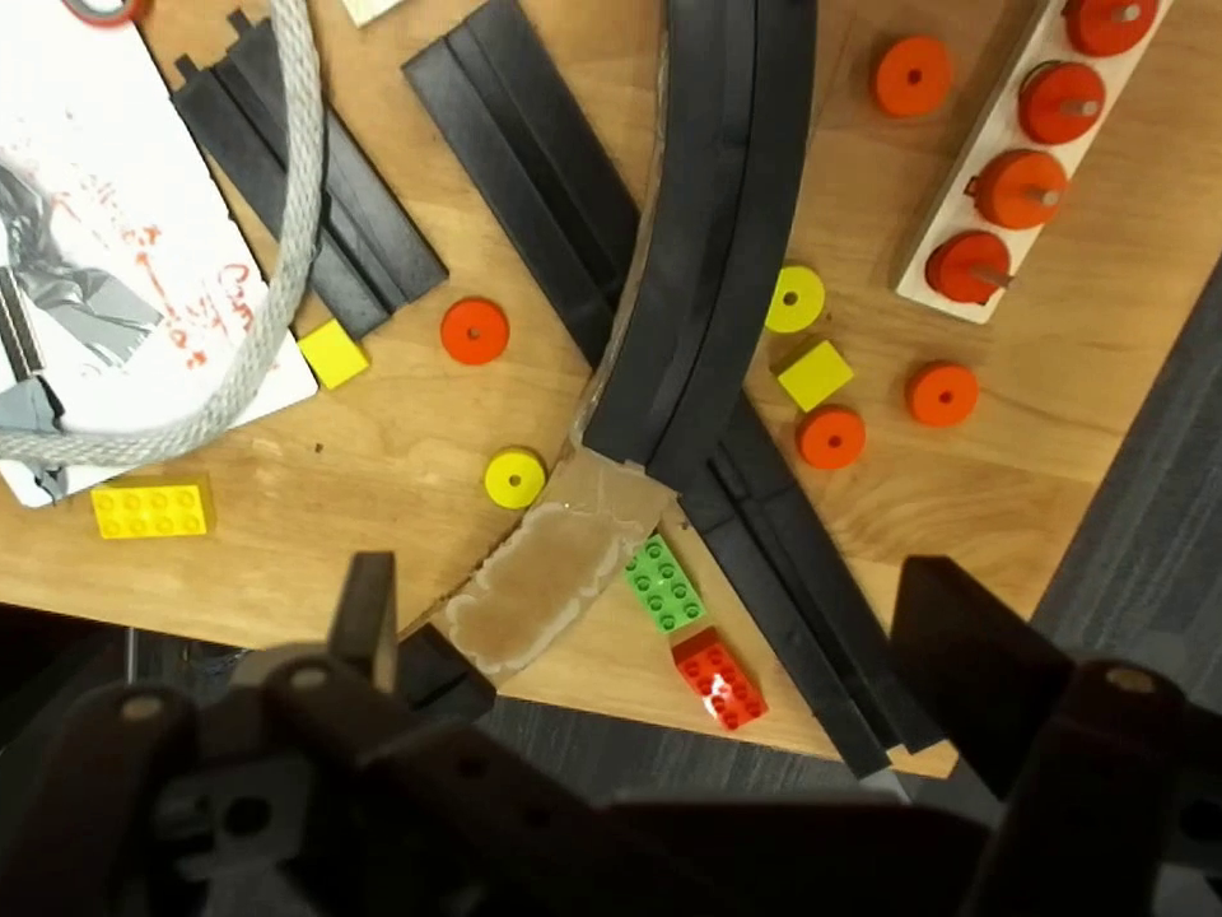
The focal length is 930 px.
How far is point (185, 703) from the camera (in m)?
0.108
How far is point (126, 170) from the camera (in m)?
0.489
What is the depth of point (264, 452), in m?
0.564
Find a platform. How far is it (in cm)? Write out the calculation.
Location: (999, 139)
Edge pixels: (983, 118), (1076, 171)
Apparent size = √((1076 − 983)² + (171 − 118)²) = 107 px
Physical size ≈ 5.5 cm
Distance from the camera = focal length × physical size / apparent size = 930 × 5.5 / 107 = 47.8 cm
